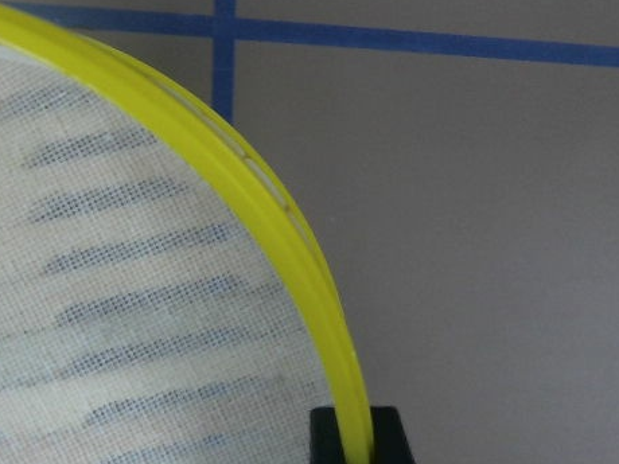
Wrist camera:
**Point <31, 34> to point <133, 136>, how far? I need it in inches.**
That's roughly 2.4 inches.

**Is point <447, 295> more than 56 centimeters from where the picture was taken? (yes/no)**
No

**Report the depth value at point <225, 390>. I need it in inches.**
The depth is 7.2 inches.

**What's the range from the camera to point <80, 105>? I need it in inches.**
The depth is 6.7 inches.

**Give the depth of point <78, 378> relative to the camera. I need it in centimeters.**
It's roughly 19.2 centimeters from the lens.

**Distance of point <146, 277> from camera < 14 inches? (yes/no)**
Yes

